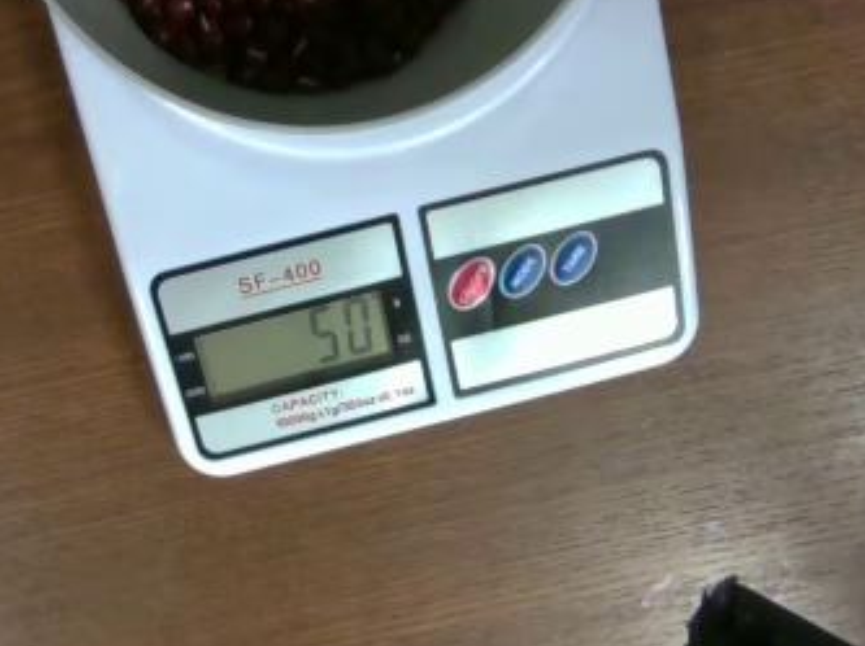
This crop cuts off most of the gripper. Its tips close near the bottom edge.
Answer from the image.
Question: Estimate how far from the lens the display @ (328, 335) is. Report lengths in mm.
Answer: 231 millimetres.

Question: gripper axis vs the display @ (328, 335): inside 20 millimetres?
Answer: No.

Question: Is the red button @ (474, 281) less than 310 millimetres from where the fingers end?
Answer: Yes.

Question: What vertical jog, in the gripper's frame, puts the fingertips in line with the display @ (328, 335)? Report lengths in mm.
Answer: Down: 32 millimetres.

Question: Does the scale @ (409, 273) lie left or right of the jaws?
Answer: Right.

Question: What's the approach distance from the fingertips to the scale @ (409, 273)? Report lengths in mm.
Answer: 140 millimetres.

